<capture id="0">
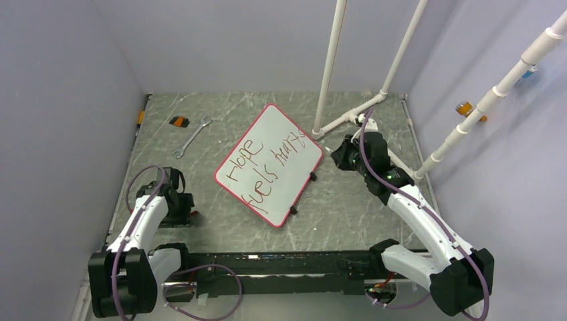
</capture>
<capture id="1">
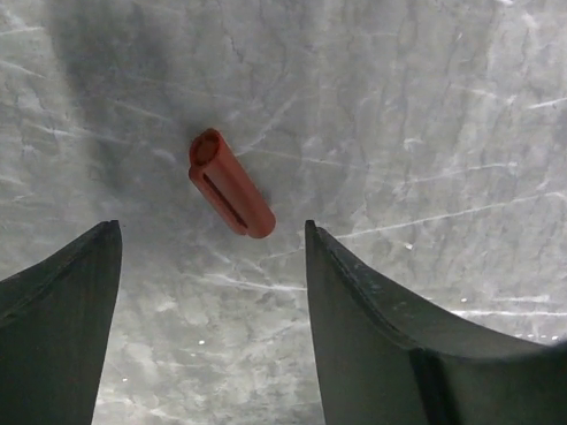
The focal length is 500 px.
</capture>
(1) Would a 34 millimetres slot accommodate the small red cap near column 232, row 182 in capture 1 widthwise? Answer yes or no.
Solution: Yes
